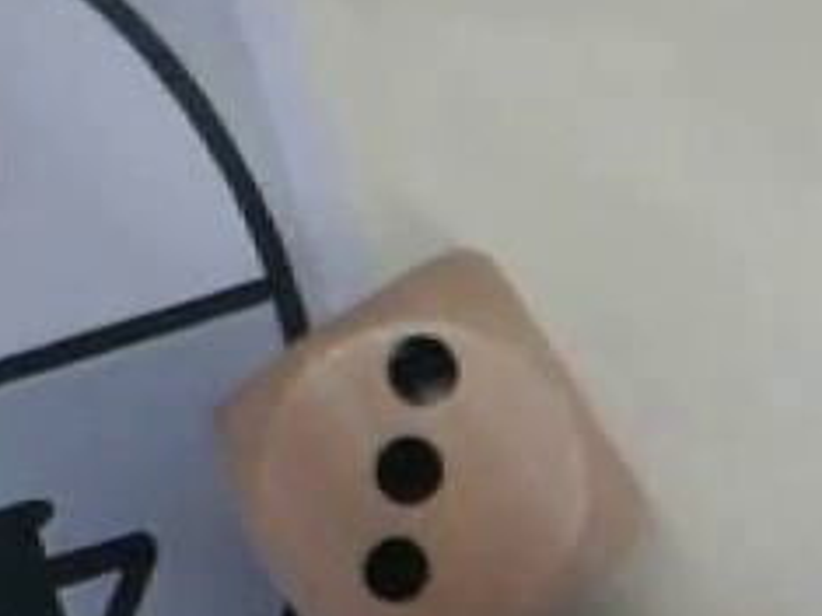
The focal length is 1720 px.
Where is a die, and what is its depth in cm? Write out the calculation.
Location: (428, 477)
Edge pixels: (276, 582), (576, 382)
Apparent span = sqrt((576 - 276)^2 + (582 - 382)^2) = 361 px
Real span ≈ 2.9 cm
Distance from the camera = focal length * real span / apparent span = 1720 * 2.9 / 361 = 13.8 cm
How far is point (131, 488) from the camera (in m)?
0.166
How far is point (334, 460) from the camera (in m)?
0.137
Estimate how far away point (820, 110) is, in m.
0.165
